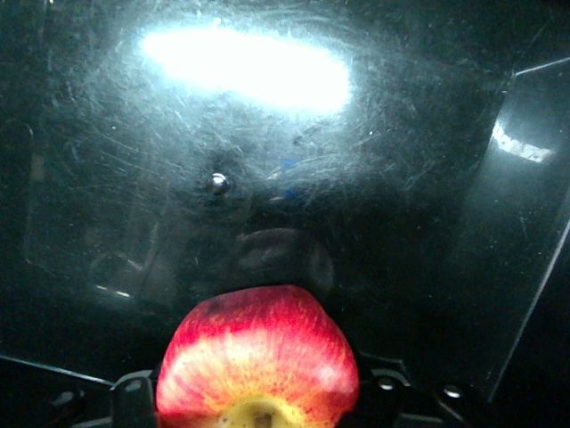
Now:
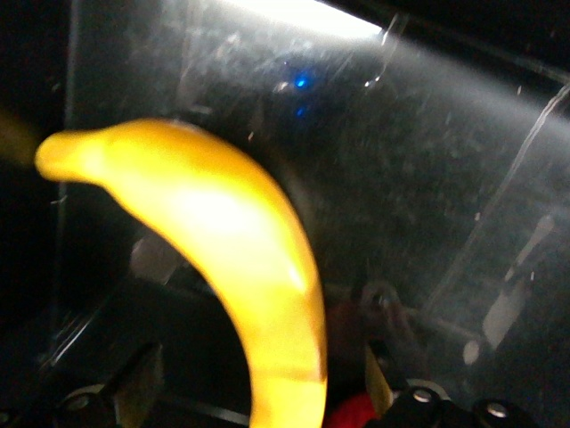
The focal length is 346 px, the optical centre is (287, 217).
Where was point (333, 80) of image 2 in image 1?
out of view
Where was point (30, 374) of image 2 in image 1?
out of view
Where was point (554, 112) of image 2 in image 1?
out of view
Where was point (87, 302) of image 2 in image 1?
out of view
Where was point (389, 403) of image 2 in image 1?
on the gripper
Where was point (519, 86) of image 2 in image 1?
out of view
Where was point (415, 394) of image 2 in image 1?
on the gripper
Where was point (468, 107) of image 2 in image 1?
out of view
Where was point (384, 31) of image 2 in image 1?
out of view
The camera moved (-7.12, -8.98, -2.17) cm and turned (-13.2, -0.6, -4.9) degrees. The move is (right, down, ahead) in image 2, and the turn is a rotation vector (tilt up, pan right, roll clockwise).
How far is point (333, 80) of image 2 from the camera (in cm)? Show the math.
In image 1: out of view, so can't triangulate
Depth ~ 12.5 cm
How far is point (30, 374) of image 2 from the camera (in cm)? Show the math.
In image 1: out of view, so can't triangulate
Depth ~ 18.1 cm
